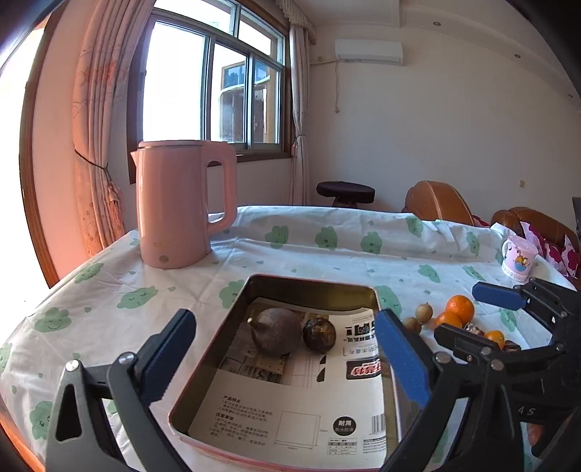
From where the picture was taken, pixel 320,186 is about 81 inches away.
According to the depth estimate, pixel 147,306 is 10 inches from the camera.
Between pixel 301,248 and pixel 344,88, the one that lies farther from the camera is pixel 344,88.
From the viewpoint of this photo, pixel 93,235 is 25 inches away.
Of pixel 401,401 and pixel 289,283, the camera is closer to pixel 401,401.
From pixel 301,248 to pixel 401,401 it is 12 inches.
